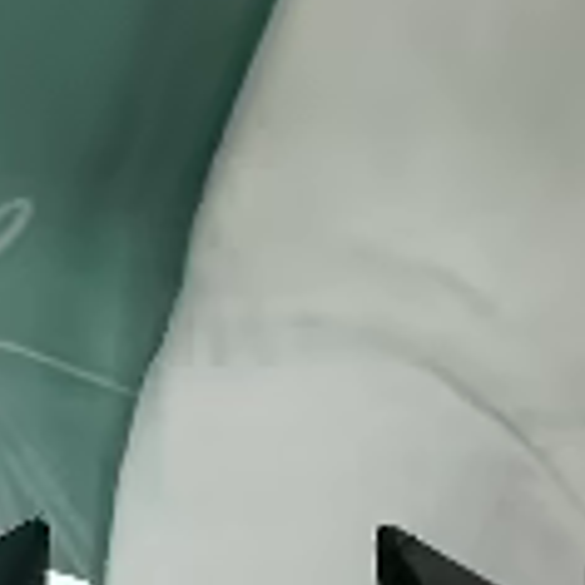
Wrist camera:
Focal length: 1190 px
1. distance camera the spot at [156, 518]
That's 26.9 cm.
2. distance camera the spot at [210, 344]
That's 25.3 cm.
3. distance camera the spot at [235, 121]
That's 22.9 cm.
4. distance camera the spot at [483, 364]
That's 31.5 cm.
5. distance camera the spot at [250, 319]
That's 25.6 cm.
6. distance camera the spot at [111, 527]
That's 26.2 cm.
